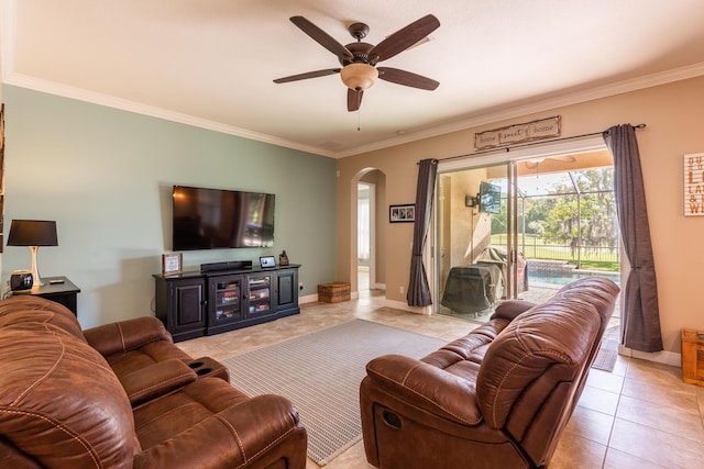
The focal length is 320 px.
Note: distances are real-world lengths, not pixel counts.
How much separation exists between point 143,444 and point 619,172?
4386 mm

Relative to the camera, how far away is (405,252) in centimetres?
537

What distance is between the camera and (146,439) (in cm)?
128

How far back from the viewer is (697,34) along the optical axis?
2.55 m

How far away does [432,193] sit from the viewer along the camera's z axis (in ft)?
16.4

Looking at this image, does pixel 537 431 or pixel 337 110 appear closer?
pixel 537 431

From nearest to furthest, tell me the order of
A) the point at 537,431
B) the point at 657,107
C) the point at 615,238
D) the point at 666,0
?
the point at 537,431
the point at 666,0
the point at 657,107
the point at 615,238

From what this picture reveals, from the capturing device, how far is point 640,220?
128 inches

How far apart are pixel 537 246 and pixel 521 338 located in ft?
16.0

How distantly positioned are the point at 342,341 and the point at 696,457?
114 inches

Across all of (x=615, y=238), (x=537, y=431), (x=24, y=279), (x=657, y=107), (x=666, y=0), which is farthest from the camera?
(x=615, y=238)

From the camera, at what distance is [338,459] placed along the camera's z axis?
6.23ft

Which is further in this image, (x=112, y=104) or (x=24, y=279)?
(x=112, y=104)

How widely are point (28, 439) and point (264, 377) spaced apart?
7.84ft

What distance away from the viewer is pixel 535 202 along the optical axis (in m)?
4.98

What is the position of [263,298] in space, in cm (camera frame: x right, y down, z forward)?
(-128, 92, 468)

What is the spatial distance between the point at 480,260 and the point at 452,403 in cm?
369

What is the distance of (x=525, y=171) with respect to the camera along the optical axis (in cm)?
472

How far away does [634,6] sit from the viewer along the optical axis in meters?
2.24

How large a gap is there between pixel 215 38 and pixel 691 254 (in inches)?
186

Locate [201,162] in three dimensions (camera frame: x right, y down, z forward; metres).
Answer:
(-2.10, -1.01, 4.53)

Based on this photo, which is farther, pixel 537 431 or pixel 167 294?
pixel 167 294

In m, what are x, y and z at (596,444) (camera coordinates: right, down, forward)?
(1.51, 1.30, 2.00)
